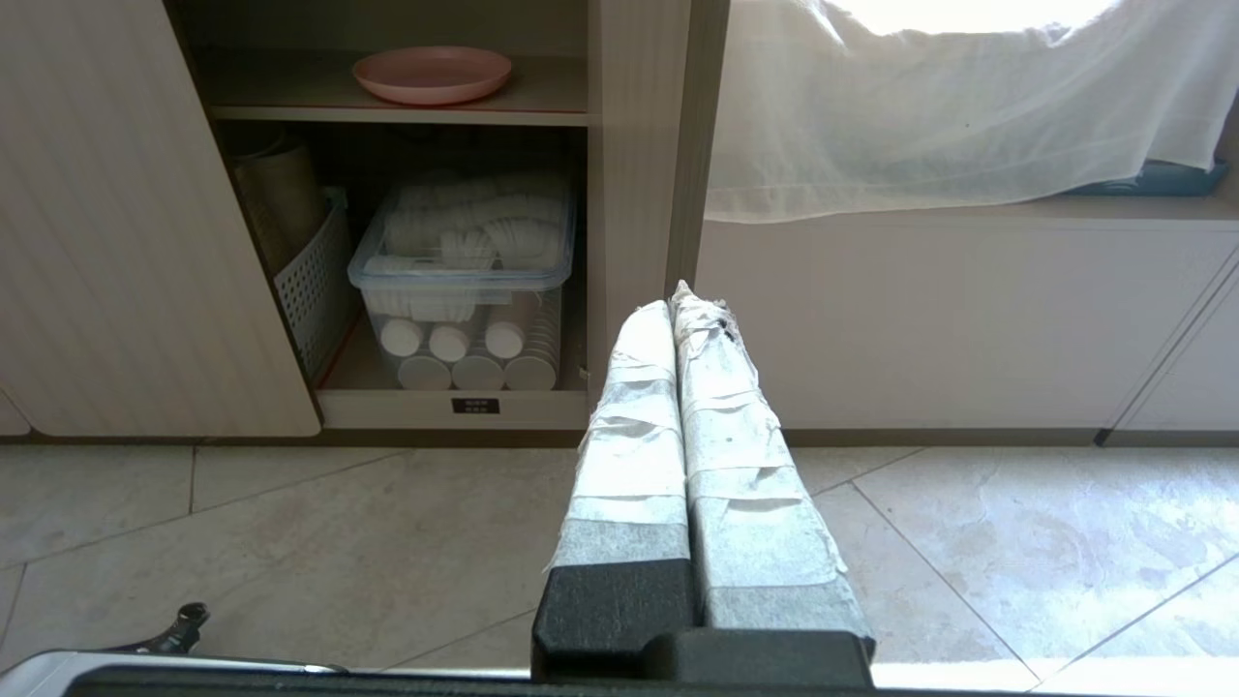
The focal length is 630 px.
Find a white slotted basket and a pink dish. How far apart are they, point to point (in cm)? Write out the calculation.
White slotted basket: at (316, 291), depth ~ 96.1 cm
Pink dish: at (432, 66), depth ~ 86.5 cm
Offset in the image plane ~ 37.0 cm
Depth offset = 96.1 - 86.5 = 9.6 cm
Distance = sqrt(offset in the image plane**2 + depth offset**2) = sqrt(37.0**2 + 9.6**2) = 38.2 cm
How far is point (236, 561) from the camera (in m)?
0.826
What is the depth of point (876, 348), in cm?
88.2
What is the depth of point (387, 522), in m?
0.881
